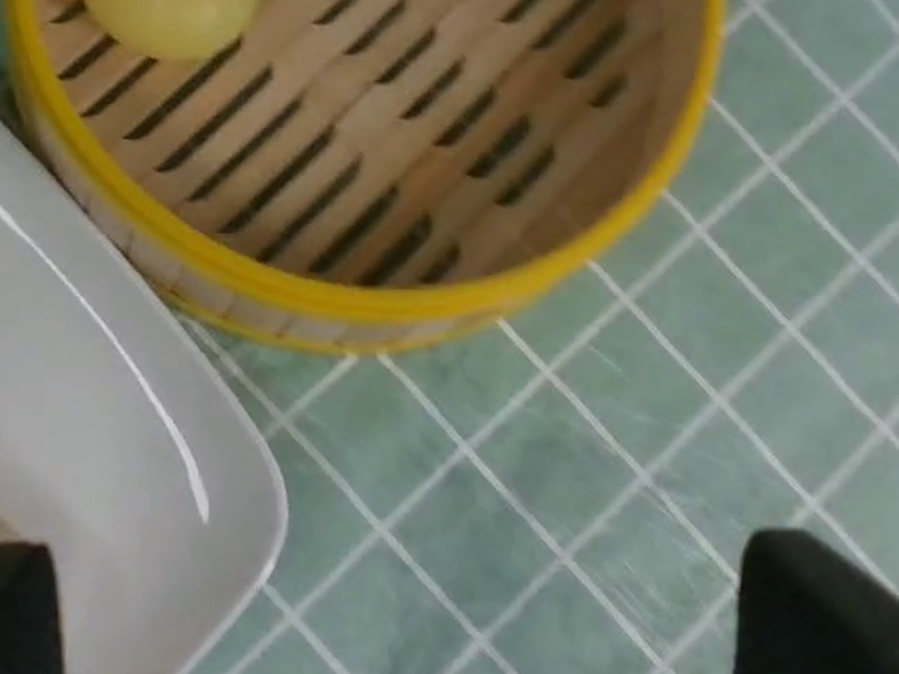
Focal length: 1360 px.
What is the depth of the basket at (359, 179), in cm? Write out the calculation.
Physical size ≈ 21.8 cm
Edges: (11, 34), (719, 34)
Size in pixels = 719 − 11 = 708 px
Distance from the camera = focal length × physical size ÷ size in pixels = 1360 × 21.8 ÷ 708 = 41.9 cm
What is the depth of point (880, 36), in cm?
52.4
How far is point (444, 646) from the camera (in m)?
0.436
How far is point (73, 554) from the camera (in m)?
0.414
